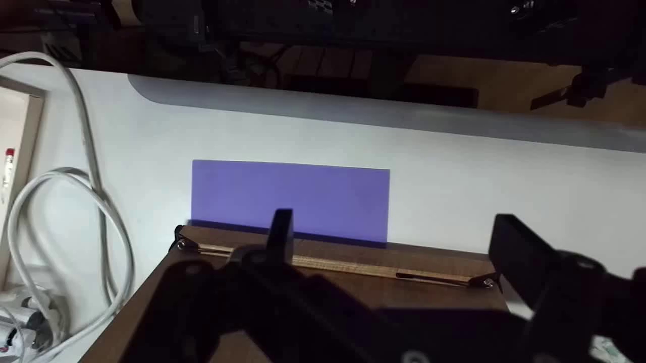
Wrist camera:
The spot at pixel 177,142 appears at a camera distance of 0.50 m.
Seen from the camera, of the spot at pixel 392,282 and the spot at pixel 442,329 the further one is the spot at pixel 392,282.
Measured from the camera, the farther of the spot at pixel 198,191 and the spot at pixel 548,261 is the spot at pixel 198,191.
